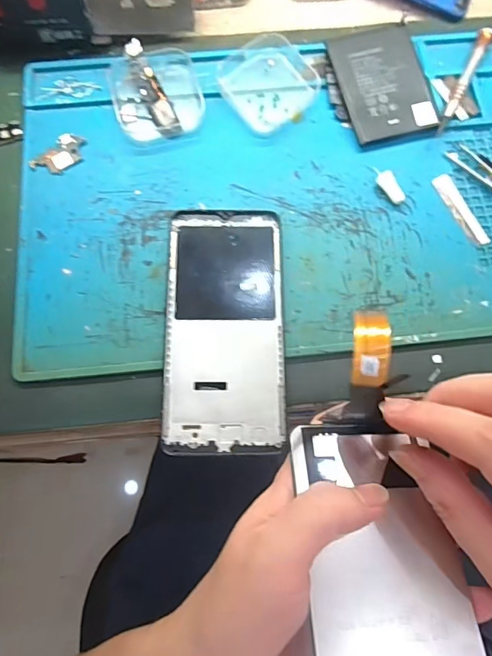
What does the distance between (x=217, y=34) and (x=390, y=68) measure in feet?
0.468

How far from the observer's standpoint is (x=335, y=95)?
337 mm

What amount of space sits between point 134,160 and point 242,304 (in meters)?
0.136

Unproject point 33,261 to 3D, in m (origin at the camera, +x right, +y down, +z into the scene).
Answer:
(-0.142, -0.045, 0.296)

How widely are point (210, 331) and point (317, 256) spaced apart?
90 millimetres

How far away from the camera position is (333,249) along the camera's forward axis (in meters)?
0.306

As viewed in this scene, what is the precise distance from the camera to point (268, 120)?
33.1 centimetres

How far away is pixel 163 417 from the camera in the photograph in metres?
0.263

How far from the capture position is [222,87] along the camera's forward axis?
1.083 ft

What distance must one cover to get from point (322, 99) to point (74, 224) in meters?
0.205

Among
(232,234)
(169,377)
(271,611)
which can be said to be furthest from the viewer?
(232,234)

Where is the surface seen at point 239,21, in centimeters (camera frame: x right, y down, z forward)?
(-0.6, -25.6, 37.0)

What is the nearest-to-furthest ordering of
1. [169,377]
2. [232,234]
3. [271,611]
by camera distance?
1. [271,611]
2. [169,377]
3. [232,234]

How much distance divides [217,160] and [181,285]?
104 mm

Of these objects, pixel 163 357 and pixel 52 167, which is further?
pixel 52 167

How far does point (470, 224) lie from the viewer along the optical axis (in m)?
0.314

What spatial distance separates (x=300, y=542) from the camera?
177 millimetres

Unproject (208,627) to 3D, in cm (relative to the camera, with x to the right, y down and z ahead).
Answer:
(-1.6, 12.1, 18.0)

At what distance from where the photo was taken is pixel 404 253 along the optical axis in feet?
1.005

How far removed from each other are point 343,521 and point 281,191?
223mm

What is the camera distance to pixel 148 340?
11.10 inches

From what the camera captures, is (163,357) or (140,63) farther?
(140,63)

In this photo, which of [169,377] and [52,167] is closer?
[169,377]
